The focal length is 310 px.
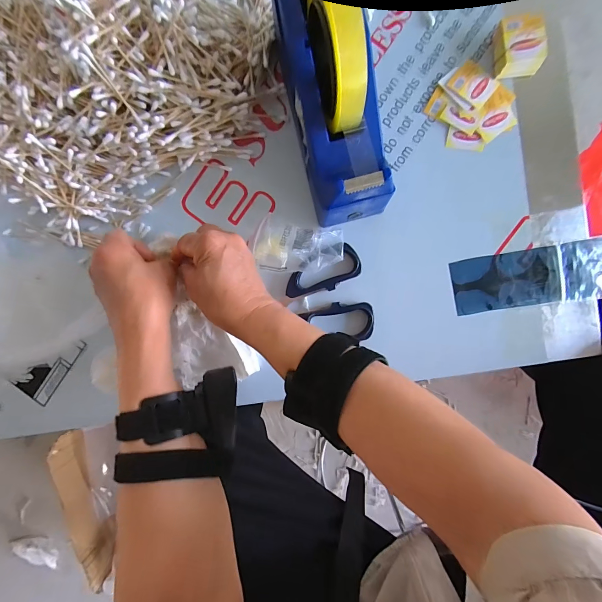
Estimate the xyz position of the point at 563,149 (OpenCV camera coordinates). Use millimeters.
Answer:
(273, -158, 333)

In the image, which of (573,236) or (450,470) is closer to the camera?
(450,470)

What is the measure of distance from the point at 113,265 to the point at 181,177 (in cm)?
14.2

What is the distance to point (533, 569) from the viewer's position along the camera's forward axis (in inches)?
5.68

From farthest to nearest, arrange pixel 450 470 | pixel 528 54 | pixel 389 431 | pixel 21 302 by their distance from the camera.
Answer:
pixel 21 302, pixel 528 54, pixel 389 431, pixel 450 470

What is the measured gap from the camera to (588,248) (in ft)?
1.105

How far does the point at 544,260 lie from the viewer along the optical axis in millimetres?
342

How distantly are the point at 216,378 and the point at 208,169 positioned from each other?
0.230 metres

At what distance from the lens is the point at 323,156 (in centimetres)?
28.4

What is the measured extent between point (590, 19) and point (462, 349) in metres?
1.005

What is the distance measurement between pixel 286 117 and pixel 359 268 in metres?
0.186

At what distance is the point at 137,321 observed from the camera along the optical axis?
258mm

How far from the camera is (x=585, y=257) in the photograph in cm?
33.6

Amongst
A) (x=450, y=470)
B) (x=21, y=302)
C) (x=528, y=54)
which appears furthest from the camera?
(x=21, y=302)

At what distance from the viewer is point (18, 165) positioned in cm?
30.9

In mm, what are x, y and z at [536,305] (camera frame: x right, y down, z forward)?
(254, 5, 343)

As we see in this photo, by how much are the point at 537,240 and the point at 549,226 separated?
1.8 cm

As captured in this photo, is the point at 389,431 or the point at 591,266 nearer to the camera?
the point at 389,431

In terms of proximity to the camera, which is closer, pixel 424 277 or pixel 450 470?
pixel 450 470

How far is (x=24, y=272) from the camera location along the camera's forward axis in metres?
0.355

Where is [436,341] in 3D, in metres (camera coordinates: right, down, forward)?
(0.155, 0.046, 0.360)

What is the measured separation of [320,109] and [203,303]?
0.632 ft

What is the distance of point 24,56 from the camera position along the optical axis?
1.113ft
